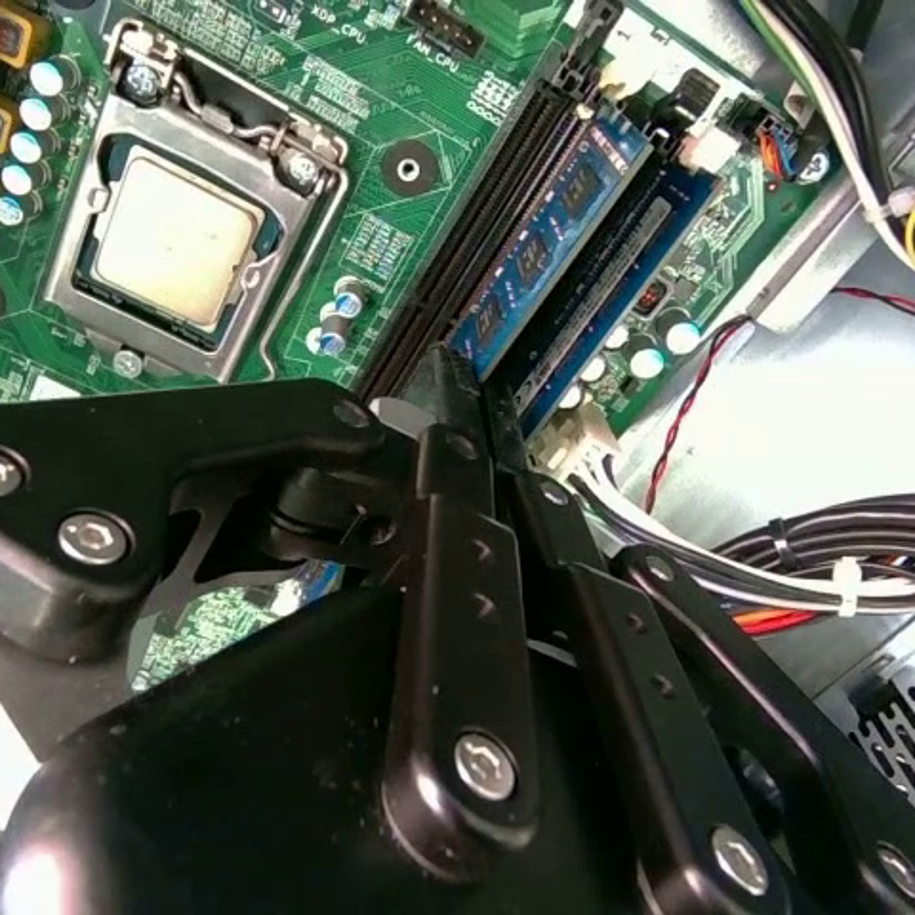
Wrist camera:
The scene depth at the motherboard located at 63,199 is 16.4 centimetres.
Measured across, the CPU socket located at 195,204 comes to 5.0 centimetres.
Straight-line distance, the motherboard located at 63,199 to the CPU socket located at 195,204: 3.1 centimetres.
The distance between the camera and the CPU socket located at 195,204 comes out to 16.0 centimetres.
